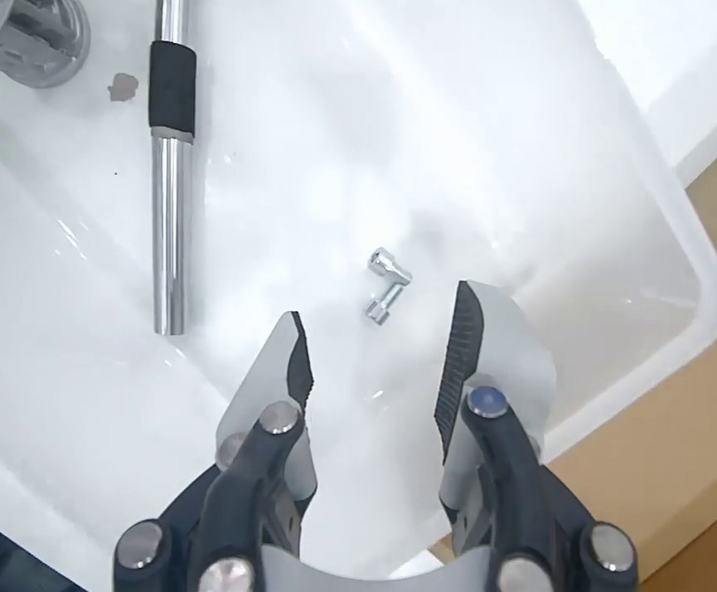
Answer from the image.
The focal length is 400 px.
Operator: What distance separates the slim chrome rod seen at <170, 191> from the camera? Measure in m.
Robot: approximately 0.182 meters
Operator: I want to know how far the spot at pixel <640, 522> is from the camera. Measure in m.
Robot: approximately 0.233 meters
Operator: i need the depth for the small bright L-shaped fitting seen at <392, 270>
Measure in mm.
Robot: approximately 200 millimeters
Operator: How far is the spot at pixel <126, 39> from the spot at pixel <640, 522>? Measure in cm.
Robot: approximately 39.0 centimeters
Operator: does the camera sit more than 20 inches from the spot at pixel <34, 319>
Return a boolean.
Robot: false
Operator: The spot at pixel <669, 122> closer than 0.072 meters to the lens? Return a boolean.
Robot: false
